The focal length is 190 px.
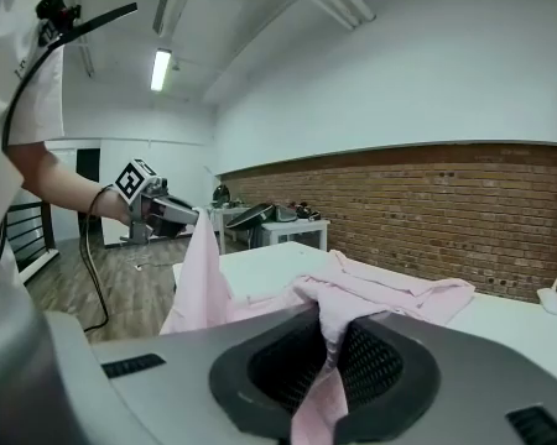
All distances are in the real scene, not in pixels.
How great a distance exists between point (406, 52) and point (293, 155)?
152.2 cm

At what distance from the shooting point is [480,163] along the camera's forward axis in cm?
73.9

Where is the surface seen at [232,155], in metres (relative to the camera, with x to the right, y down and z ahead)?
(-0.912, -1.256, 3.491)

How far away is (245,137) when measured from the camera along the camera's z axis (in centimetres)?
300.6

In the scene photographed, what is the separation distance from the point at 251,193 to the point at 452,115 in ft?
9.652

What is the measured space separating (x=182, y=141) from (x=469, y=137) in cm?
479.7

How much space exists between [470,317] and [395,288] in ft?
0.691

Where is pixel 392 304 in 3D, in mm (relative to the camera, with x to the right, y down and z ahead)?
(262, 204, 369)

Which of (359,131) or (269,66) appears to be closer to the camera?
(359,131)

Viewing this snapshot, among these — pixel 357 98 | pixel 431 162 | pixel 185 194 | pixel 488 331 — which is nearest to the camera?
pixel 488 331

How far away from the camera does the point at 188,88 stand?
3401 mm

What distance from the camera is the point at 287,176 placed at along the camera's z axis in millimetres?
2415

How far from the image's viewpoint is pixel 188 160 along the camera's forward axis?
13.358 ft

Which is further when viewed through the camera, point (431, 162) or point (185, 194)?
point (185, 194)

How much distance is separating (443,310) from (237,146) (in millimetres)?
3566

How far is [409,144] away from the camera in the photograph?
3.486ft

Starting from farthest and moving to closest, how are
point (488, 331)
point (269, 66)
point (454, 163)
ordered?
point (269, 66)
point (454, 163)
point (488, 331)

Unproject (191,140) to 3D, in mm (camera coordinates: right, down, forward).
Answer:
(-2027, -1792, 4009)

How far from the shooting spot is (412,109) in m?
0.983

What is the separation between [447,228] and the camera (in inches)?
38.95

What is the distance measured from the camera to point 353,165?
160.3 cm

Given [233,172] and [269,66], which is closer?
[269,66]

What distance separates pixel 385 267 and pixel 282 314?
1.676 m
